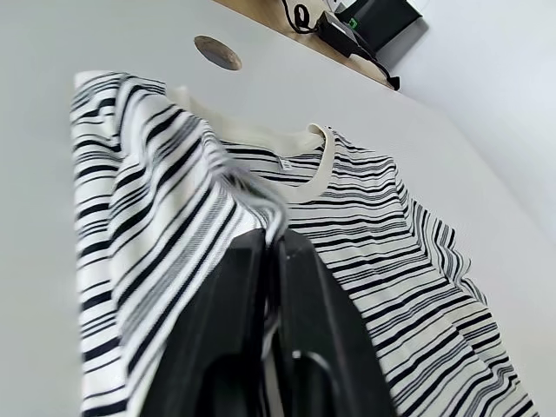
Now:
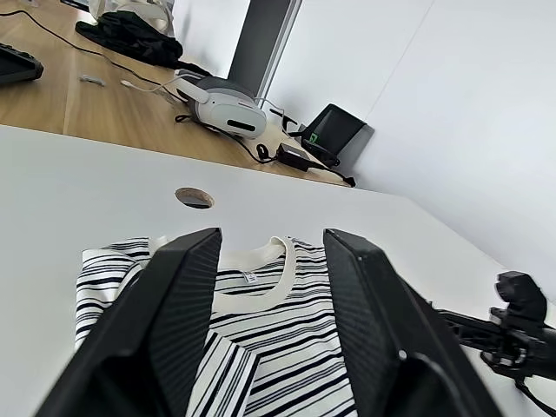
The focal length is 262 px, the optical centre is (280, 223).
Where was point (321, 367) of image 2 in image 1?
[352, 271]
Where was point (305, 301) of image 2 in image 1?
[340, 202]
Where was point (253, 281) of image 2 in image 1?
[287, 169]
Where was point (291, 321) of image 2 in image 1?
[324, 220]
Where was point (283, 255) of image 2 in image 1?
[321, 148]
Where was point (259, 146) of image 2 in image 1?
[298, 7]
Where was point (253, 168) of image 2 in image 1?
[288, 35]
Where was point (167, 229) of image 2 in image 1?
[185, 84]
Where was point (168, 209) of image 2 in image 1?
[186, 59]
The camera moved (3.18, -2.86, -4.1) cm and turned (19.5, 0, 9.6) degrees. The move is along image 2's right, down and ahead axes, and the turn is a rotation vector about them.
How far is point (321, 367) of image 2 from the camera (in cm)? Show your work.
Same point in image 1: (352, 271)
Lens distortion: small
Without the rotation = (352, 271) rotated by (-19.5, 0, -9.6) degrees = (377, 358)
Disparity in x = 377 − 321 = 56 px
Pixels from centre = 377 − 280 = 97 px
Depth = (focal length × move right − pixels from centre × move ahead) ÷ disparity = (262 × 3.18 − 97 × (-4.1)) ÷ 56 = (833.16 − (-397.7)) ÷ 56 = 1230.86 ÷ 56 = 22.0 cm
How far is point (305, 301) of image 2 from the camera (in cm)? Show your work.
Same point in image 1: (340, 202)
Lens distortion: small
Without the rotation = (340, 202) rotated by (-19.5, 0, -9.6) degrees = (345, 282)
Disparity in x = 345 − 305 = 40 px
Pixels from centre = 345 − 280 = 65 px
Depth = (focal length × move right − pixels from centre × move ahead) ÷ disparity = (262 × 3.18 − 65 × (-4.1)) ÷ 40 = (833.16 − (-266.5)) ÷ 40 = 1099.66 ÷ 40 = 27.5 cm
